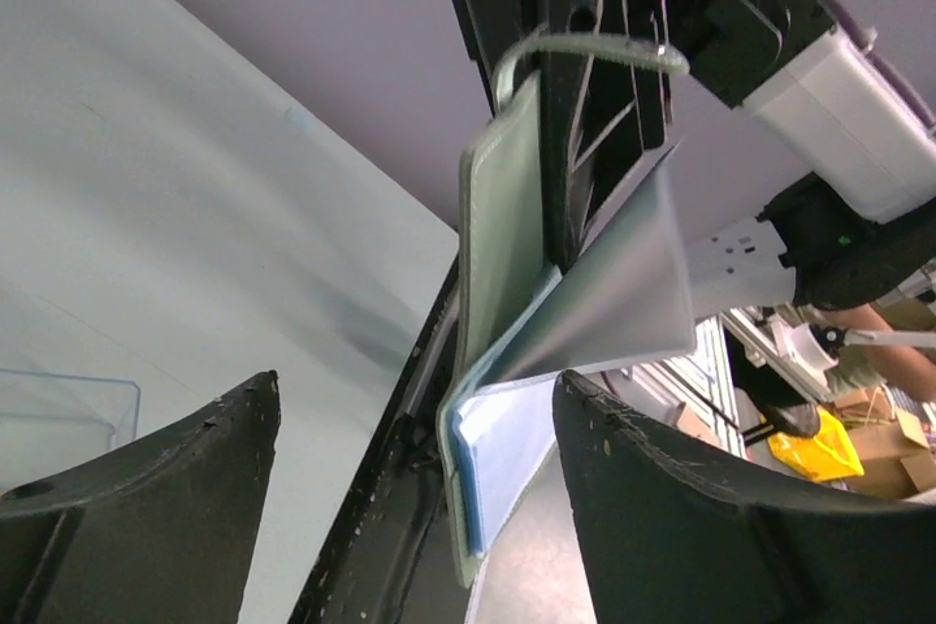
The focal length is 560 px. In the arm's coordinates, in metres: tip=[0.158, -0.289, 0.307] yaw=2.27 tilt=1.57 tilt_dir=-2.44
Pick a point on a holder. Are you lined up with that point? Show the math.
Holder: pixel (502, 261)
Where the gripper would land if lowered vertically: (144, 610)
Gap right in the picture ≈ 0.008 m
Gap up in the picture ≈ 0.026 m
Picture right, in the arm's axes = (cos(yaw), sin(yaw)) = (cos(2.27), sin(2.27)) = (-0.644, 0.765)
Picture up, in the arm's axes = (-sin(yaw), cos(yaw)) = (-0.765, -0.644)
Move = gap right × picture right + gap up × picture up = 0.008 × (-0.644, 0.765) + 0.026 × (-0.765, -0.644) = (-0.025, -0.011) m
New position = tip + move = (0.158, -0.289) + (-0.025, -0.011) = (0.133, -0.300) m
Length of the move = √((-0.025)² + (-0.011)²) = 0.027 m
Lined up (within 0.02 m)? 0.027 ≥ 0.02, so no
